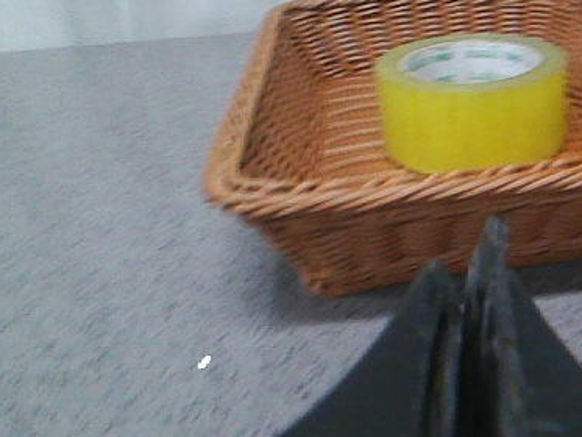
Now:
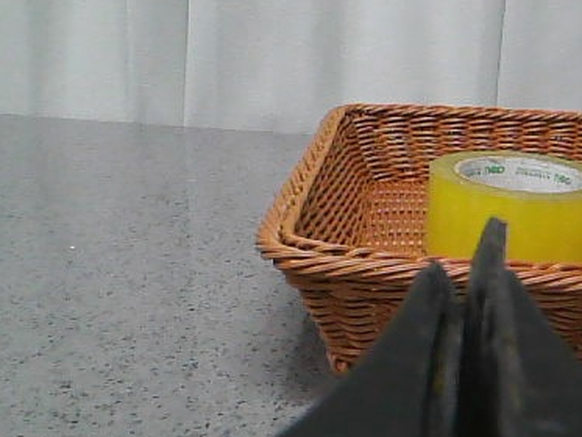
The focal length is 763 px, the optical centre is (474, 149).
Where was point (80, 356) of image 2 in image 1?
[58, 316]
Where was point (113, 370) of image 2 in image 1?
[93, 324]
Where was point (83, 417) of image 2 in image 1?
[70, 377]
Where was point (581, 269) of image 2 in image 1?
[531, 168]
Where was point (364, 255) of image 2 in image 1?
[311, 188]
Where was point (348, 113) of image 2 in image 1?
[286, 12]
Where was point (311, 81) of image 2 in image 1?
out of view
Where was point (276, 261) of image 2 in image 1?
[224, 207]
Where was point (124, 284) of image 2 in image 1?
[90, 231]
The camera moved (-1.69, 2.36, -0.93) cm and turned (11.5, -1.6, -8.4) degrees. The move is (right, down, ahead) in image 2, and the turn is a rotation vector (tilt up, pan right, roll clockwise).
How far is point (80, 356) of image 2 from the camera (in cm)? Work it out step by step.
Match in image 1: (58, 316)
Lens distortion: small
Without the rotation = (58, 316) rotated by (-11.5, 1.6, 8.4) degrees = (30, 416)
Parallax in y = 416 − 356 = 60 px
Pixels from centre = 416 − 149 = 267 px
Depth = (focal length × move down − pixels from centre × move ahead) / parallax = (763 × 2.36 − 267 × (-0.93)) / 60 = (1800.68 − (-248.31)) / 60 = 2048.99 / 60 = 34.1 cm
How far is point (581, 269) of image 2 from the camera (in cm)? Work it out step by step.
Match in image 1: (531, 168)
Lens distortion: small
Without the rotation = (531, 168) rotated by (-11.5, 1.6, 8.4) degrees = (539, 334)
Parallax in y = 334 − 269 = 65 px
Pixels from centre = 334 − 149 = 185 px
Depth = (focal length × move down − pixels from centre × move ahead) / parallax = (763 × 2.36 − 185 × (-0.93)) / 65 = (1800.68 − (-172.05)) / 65 = 1972.73 / 65 = 30.3 cm
